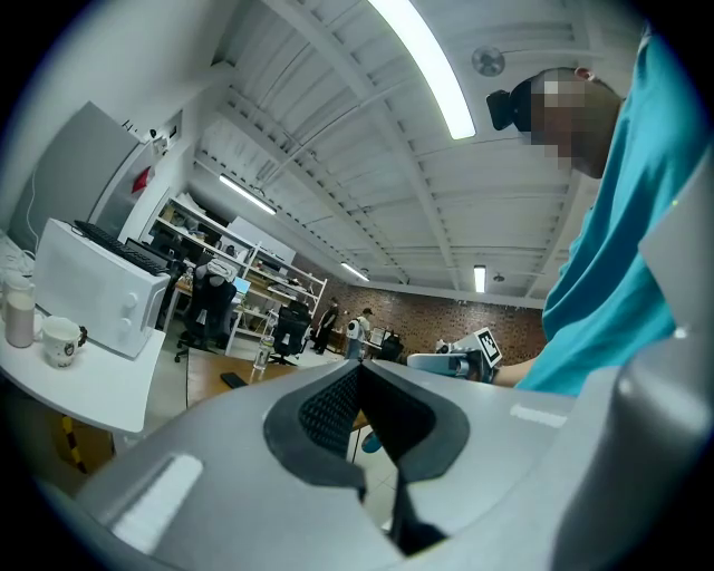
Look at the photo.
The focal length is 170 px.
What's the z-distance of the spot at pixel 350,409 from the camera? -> roughly 9.1 cm
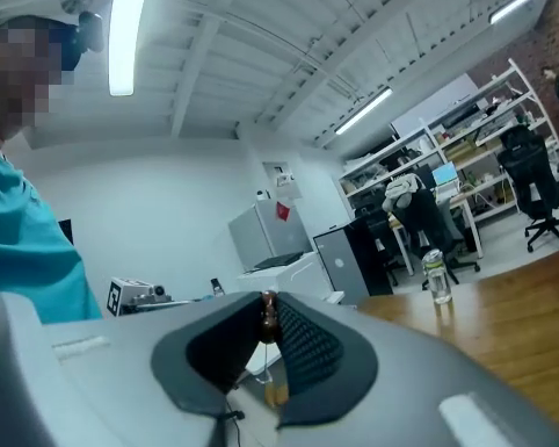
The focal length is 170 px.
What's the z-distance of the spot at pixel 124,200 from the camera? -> roughly 132.6 cm
